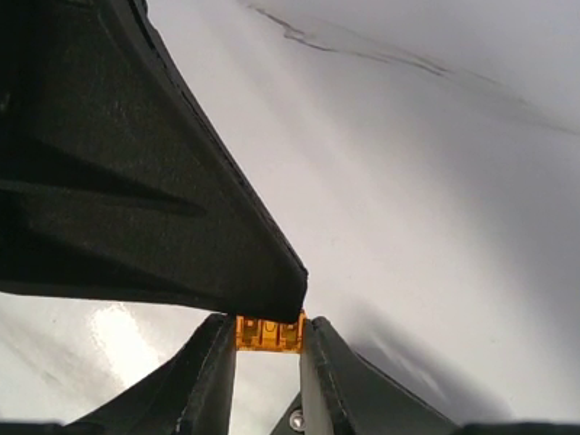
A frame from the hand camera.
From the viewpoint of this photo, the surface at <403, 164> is 30.1 centimeters away.
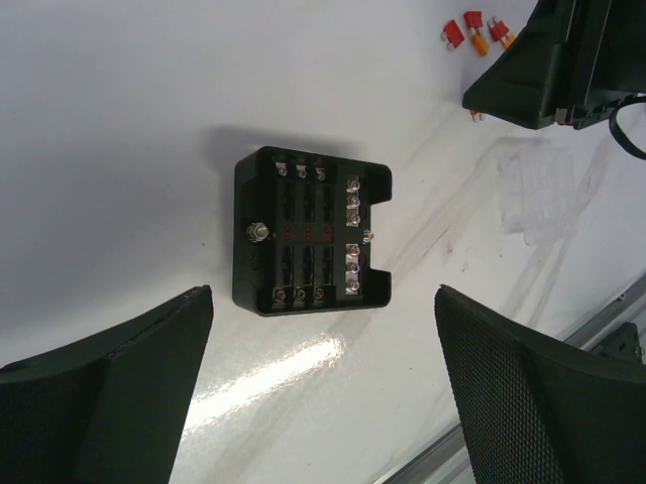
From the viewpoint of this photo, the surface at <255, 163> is 19.6 centimeters away.
